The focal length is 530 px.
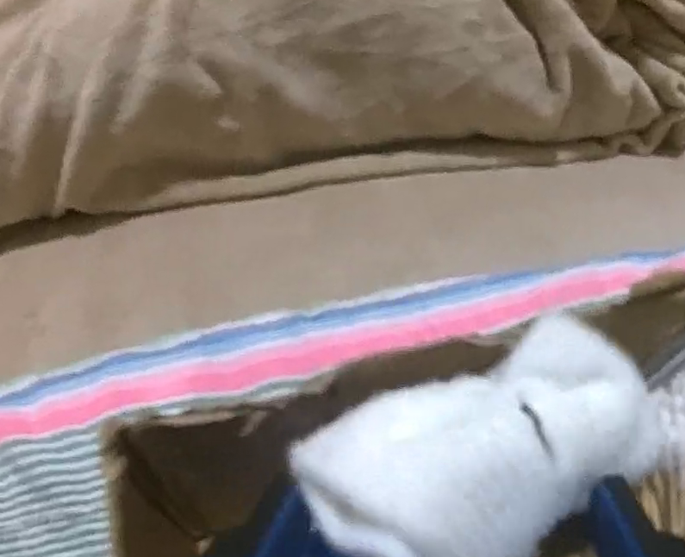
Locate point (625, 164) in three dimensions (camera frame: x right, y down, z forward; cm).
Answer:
(22.6, -10.1, 38.2)

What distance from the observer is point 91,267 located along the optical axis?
30.6cm

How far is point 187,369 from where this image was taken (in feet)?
0.658

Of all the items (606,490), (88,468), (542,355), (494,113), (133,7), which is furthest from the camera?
(494,113)

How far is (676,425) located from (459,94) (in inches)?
10.36

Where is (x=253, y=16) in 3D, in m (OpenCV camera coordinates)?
(-0.059, -0.158, 0.289)

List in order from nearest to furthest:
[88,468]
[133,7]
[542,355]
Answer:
[542,355]
[88,468]
[133,7]

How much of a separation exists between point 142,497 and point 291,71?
0.256 meters

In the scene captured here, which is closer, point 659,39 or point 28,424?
point 28,424

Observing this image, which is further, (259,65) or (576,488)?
(259,65)

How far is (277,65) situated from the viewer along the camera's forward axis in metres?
0.301

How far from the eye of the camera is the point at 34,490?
6.76 inches

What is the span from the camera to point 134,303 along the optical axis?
283 millimetres

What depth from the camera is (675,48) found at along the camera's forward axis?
1.177 feet

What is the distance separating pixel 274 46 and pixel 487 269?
7.26 inches

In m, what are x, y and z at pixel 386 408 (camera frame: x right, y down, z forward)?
(0.009, 0.028, 0.114)

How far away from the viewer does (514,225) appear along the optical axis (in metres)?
0.320

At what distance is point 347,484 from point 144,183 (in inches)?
11.05

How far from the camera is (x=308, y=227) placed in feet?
1.051

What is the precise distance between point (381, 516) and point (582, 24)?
356 millimetres

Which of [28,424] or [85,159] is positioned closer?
[28,424]

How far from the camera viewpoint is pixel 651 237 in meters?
0.315

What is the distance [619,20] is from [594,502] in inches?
15.18
